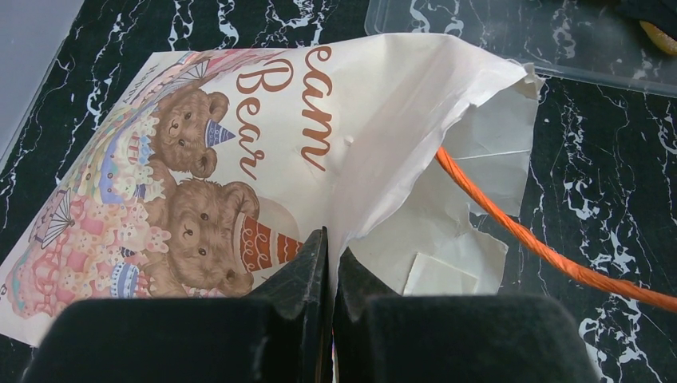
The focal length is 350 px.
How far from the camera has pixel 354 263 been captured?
10.1cm

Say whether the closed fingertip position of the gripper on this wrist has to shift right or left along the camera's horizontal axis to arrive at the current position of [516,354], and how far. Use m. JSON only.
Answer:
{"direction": "right", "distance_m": 0.018}

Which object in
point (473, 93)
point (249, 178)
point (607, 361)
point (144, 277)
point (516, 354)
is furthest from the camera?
point (607, 361)

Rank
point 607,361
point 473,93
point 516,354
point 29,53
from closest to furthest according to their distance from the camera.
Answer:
1. point 516,354
2. point 473,93
3. point 607,361
4. point 29,53

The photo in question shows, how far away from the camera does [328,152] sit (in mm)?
146

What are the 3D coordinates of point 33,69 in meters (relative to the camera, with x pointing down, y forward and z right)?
(-0.137, 0.370, -0.325)

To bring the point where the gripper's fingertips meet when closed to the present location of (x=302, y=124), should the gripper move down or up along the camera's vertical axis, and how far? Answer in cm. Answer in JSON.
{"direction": "up", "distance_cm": 4.9}

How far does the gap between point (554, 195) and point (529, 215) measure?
0.036 m

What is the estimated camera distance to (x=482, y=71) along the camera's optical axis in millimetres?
109

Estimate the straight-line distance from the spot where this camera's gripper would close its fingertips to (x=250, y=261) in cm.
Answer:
4.1

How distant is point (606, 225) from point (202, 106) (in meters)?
0.375

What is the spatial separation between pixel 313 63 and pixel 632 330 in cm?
36.1

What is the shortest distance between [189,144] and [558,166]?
1.150 feet

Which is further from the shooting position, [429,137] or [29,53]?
[29,53]

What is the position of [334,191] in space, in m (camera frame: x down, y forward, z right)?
(-0.002, 0.143, 0.001)

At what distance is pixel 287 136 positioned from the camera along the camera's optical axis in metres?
0.151

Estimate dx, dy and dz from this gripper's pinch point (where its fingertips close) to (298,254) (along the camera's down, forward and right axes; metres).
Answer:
(0.000, -0.040, -0.009)

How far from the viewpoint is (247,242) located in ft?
0.534

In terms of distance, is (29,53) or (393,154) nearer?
(393,154)

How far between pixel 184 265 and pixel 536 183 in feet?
1.080

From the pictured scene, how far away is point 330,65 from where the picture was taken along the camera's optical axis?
0.476 ft

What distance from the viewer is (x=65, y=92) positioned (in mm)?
363

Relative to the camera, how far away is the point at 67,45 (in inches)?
15.02

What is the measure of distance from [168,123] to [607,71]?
459 mm

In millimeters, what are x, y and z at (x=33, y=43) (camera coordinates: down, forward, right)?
(-167, 375, -329)

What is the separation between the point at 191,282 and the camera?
17.4 cm

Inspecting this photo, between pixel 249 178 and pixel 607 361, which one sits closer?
pixel 249 178
